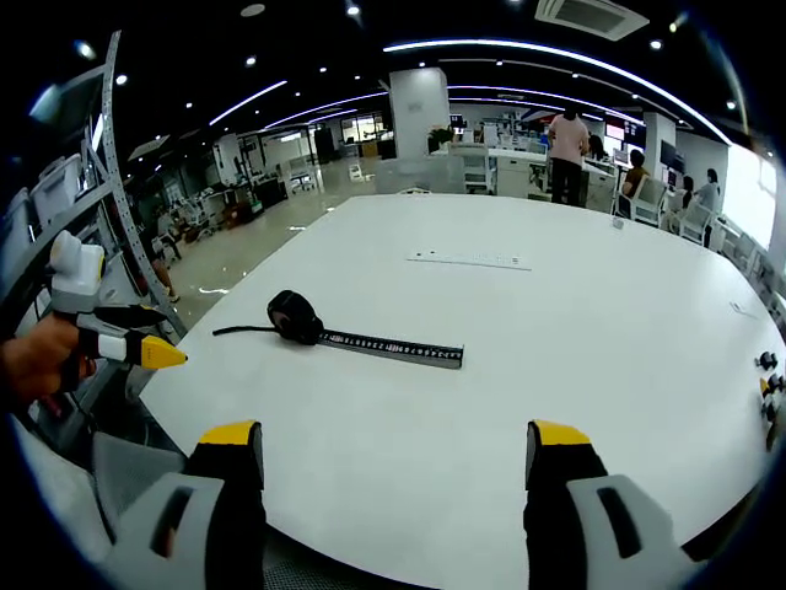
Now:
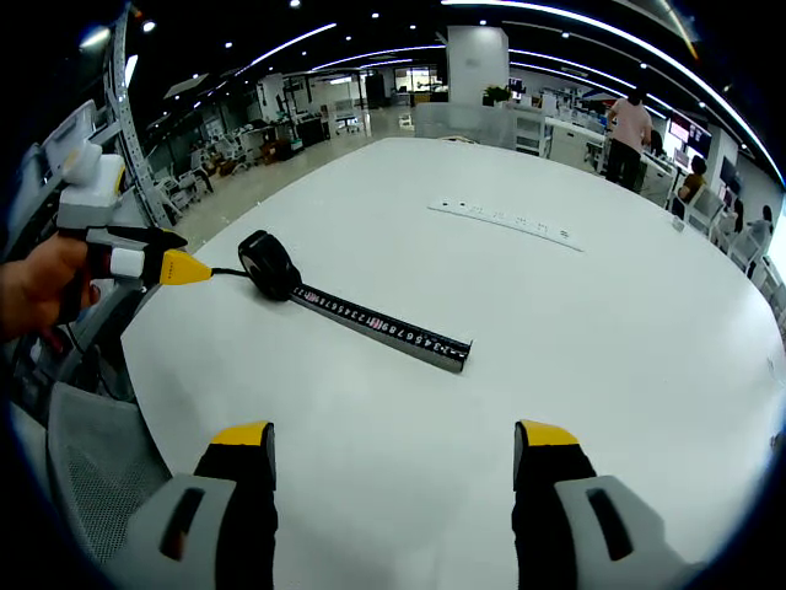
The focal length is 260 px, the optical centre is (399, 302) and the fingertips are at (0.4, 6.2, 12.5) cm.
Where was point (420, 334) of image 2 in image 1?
[427, 349]
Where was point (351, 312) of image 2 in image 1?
[372, 344]
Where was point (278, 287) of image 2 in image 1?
[306, 334]
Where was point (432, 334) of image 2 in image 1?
[436, 347]
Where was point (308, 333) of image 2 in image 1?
[336, 365]
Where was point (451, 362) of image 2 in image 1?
[452, 362]
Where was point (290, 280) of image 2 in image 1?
[316, 328]
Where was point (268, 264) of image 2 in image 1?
[298, 317]
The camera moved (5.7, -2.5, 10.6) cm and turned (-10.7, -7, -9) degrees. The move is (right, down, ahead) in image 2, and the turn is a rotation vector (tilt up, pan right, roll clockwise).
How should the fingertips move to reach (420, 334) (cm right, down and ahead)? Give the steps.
Same point in image 1: (427, 349)
Lens distortion: small
Without the rotation = (427, 349) rotated by (10.7, 7, 9) degrees = (455, 307)
Disparity in x = 455 − 420 = 35 px
Pixels from centre = 455 − 399 = 56 px
Depth = (focal length × move right − pixels from centre × move ahead) / disparity = (260 × 5.7 − 56 × 10.6) / 35 = (1482 − 593.6) / 35 = 888.4 / 35 = 25.4 cm
Right of the camera = (x − centre x) × depth / focal length = (420 − 399) × 25.4 / 260 = 2.1 cm
Down from the camera = (y − centre y) × depth / focal length = (334 − 302) × 25.4 / 260 = 3.1 cm
Offset = (right, down, depth) − fingertips = (2.1, 3.1, 25.4) − (0.4, 6.2, 12.5) = (1.7, -3.1, 12.9) cm
Would the fingertips close on that exact spot? no
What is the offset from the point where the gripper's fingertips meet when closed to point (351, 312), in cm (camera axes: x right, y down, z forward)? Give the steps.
Same point in image 1: (372, 344)
Lens distortion: small
Without the rotation = (372, 344) rotated by (10.7, 7, 9) degrees = (402, 293)
Disparity in x = 402 − 351 = 51 px
Pixels from centre = 402 − 399 = 3 px
Depth = (focal length × move right − pixels from centre × move ahead) / disparity = (260 × 5.7 − 3 × 10.6) / 51 = (1482 − 31.8) / 51 = 1450.2 / 51 = 28.4 cm
Right of the camera = (x − centre x) × depth / focal length = (351 − 399) × 28.4 / 260 = -5.2 cm
Down from the camera = (y − centre y) × depth / focal length = (312 − 302) × 28.4 / 260 = 1.1 cm
Offset = (right, down, depth) − fingertips = (-5.2, 1.1, 28.4) − (0.4, 6.2, 12.5) = (-5.6, -5.1, 15.9) cm
Would the fingertips close on that exact spot? no
